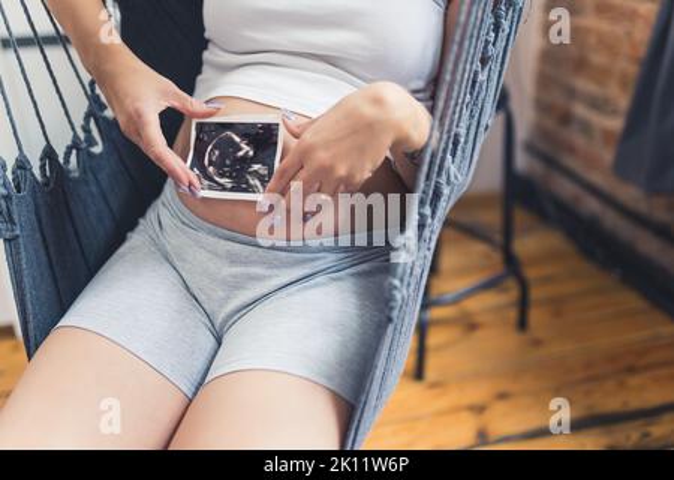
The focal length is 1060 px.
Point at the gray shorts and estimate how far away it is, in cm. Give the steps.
Pixel: (237, 302)
Edge pixels: (87, 287), (384, 323)
Apparent size = √((384 − 87)² + (323 − 287)²) = 299 px
True size ≈ 31.6 cm
Depth = focal length × true size ÷ apparent size = 1060 × 31.6 ÷ 299 = 112.0 cm
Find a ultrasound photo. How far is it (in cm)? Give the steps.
Pixel: (235, 155)
Edge pixels: (193, 171), (282, 134)
Apparent size = √((282 − 193)² + (171 − 134)²) = 96 px
True size ≈ 10.5 cm
Depth = focal length × true size ÷ apparent size = 1060 × 10.5 ÷ 96 = 115.9 cm
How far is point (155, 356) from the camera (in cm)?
109.8
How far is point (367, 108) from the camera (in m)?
1.04
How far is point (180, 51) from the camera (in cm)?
130.1
